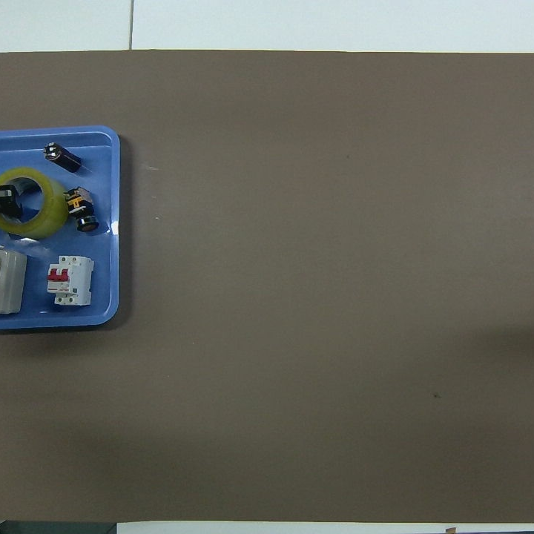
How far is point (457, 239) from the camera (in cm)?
86.1
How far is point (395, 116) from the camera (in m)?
0.88
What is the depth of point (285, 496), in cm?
81.6
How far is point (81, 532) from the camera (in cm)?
155.8
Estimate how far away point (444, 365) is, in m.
0.84
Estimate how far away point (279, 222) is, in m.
0.86
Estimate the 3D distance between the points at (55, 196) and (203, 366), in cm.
36.8
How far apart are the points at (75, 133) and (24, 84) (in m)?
0.15
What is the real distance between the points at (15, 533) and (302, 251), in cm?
144.9
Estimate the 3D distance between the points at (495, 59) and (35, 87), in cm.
80.7
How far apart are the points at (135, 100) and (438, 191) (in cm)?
55.1
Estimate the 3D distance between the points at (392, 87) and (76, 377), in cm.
72.2
